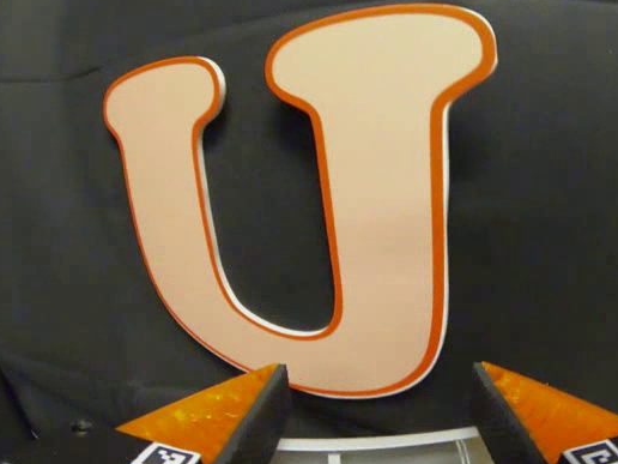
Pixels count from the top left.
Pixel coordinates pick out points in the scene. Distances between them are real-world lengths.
The vector from point (598, 199) to point (461, 4) has a length of 15.5 cm.
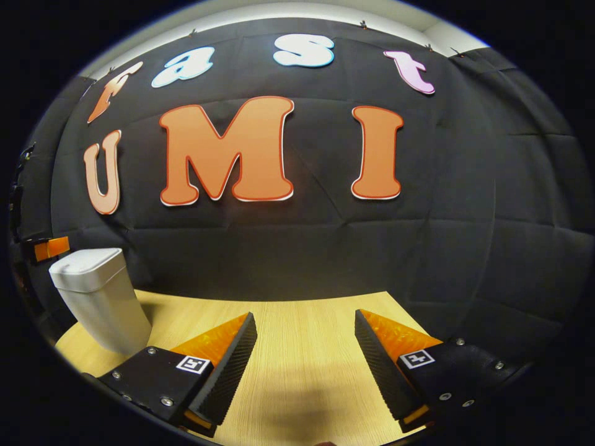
The vector from point (144, 259) to the table at (304, 334) has a length of 58.7 cm.
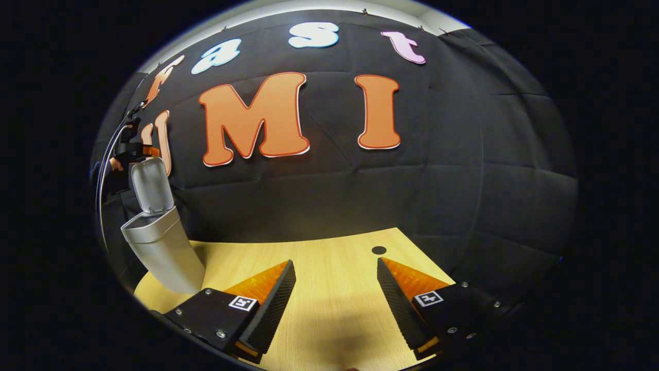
The vector from point (371, 76) to the wooden table at (329, 247) has a length of 75.8 cm.
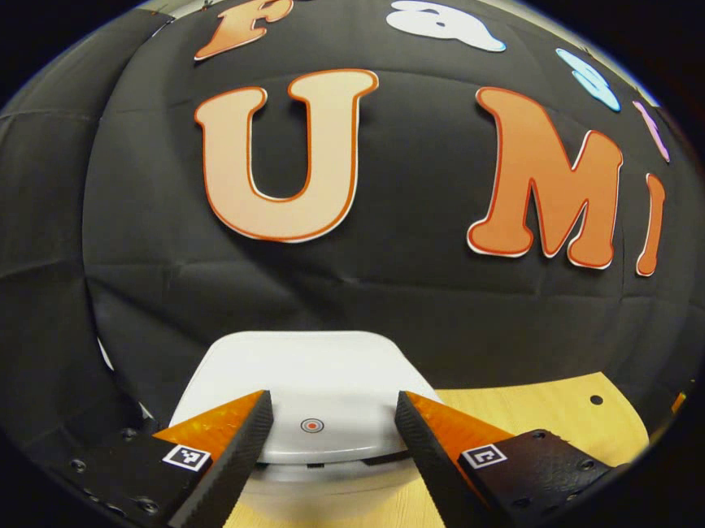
The vector from point (238, 413) to point (420, 329) has a length of 37.0 cm.
